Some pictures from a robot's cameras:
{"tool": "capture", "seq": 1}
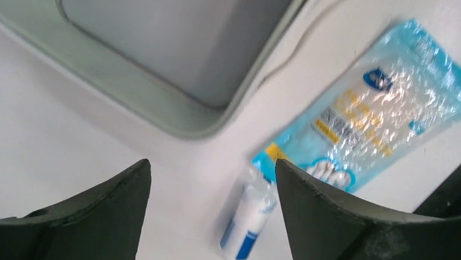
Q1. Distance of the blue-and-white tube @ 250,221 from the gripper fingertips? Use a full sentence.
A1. From the end effector fingertips to the blue-and-white tube @ 250,221 it is 127 mm.

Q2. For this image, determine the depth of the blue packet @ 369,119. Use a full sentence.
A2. In this image, the depth of the blue packet @ 369,119 is roughly 213 mm.

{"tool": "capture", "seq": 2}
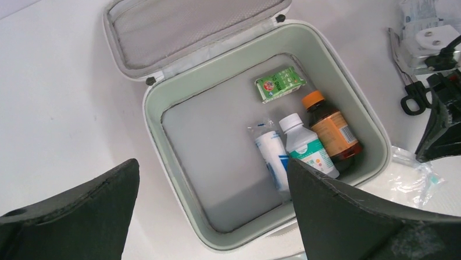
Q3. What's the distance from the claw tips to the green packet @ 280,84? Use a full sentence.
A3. The gap from the gripper tips to the green packet @ 280,84 is around 254 mm.

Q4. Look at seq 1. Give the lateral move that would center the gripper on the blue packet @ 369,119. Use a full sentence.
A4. To line the gripper up with the blue packet @ 369,119, it needs to move 134 mm right.

